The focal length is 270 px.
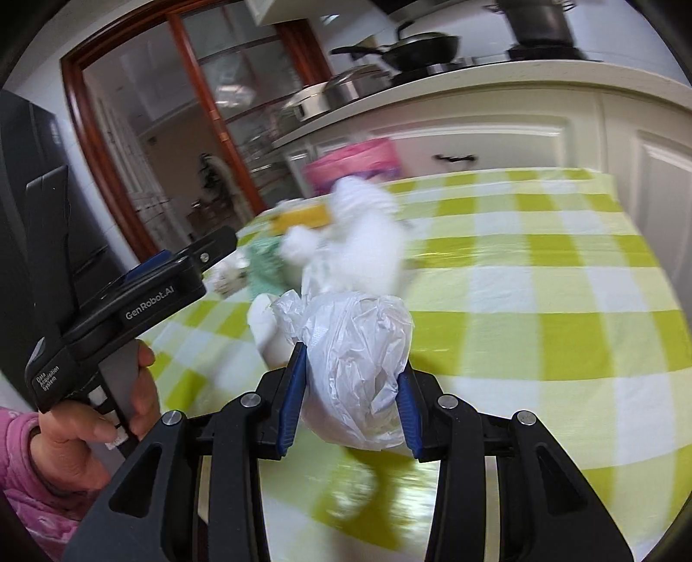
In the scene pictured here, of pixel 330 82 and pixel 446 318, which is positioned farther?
pixel 330 82

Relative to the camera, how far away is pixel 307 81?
1390 millimetres

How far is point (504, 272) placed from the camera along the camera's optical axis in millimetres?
209

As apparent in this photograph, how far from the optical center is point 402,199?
42.1 cm

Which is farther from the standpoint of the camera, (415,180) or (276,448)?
(415,180)

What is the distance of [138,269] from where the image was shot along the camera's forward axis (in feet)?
0.595

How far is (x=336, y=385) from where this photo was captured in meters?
0.099

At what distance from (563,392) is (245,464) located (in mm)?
167

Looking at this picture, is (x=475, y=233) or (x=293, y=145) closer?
(x=475, y=233)

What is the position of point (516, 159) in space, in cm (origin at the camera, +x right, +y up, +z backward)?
(35.0, 26.4, -42.9)

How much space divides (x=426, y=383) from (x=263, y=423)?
59 millimetres

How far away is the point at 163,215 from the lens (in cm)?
227.7

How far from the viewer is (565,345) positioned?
13.3cm

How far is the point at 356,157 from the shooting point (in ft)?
1.829

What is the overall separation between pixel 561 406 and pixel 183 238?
141.53 inches

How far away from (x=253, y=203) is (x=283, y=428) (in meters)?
1.664

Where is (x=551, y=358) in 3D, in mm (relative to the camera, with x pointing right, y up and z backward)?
(132, -47, -132)

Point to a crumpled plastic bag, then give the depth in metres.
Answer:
(354,345), 0.103 metres
